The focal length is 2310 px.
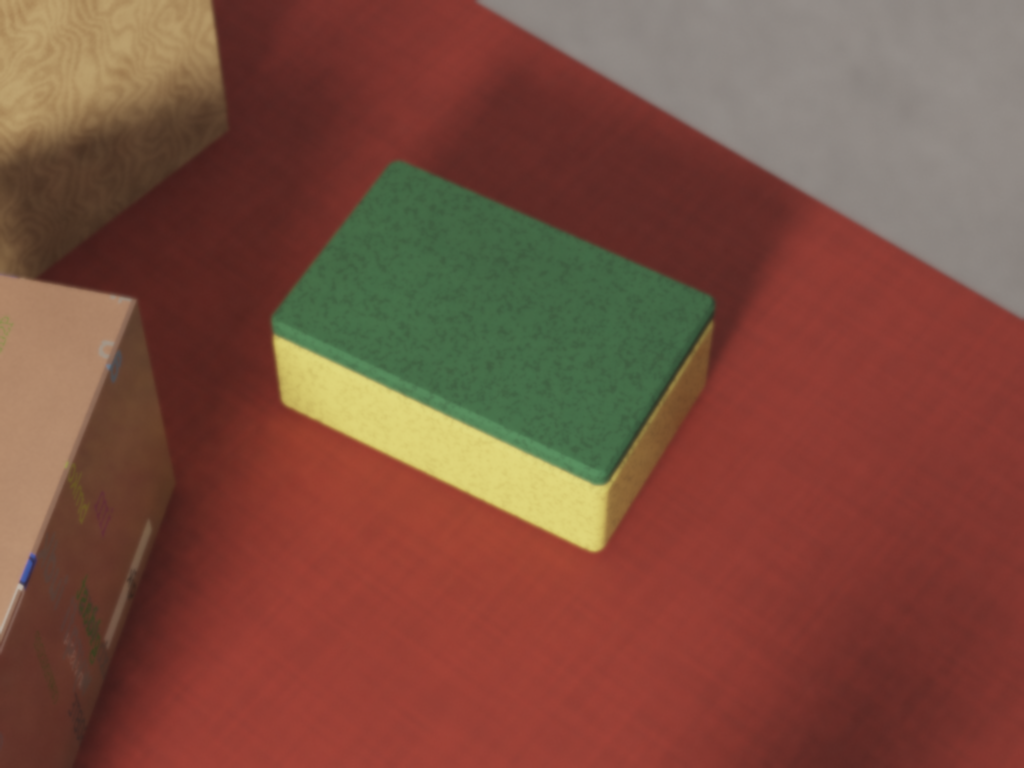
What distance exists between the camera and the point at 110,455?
19.15 inches

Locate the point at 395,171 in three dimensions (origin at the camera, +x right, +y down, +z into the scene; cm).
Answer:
(-2.8, -5.1, 55.4)

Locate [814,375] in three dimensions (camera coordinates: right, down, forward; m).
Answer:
(0.074, -0.002, 0.563)

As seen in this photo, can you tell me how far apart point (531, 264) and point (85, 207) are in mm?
119

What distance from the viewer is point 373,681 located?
1.688ft

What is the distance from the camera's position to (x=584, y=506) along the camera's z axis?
518mm

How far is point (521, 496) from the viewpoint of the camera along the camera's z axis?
529 mm

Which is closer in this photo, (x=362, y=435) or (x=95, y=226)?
(x=362, y=435)

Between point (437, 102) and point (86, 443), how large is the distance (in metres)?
0.182

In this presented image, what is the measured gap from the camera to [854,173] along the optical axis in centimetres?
116.0

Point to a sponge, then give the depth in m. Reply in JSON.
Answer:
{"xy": [494, 352], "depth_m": 0.524}

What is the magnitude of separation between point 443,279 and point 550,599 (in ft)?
0.255

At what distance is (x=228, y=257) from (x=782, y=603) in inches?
6.54

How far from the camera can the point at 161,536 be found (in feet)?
1.757

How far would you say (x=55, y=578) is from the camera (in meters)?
0.464

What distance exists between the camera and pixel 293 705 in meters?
0.511

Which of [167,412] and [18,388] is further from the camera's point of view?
[167,412]

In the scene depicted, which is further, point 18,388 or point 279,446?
point 279,446
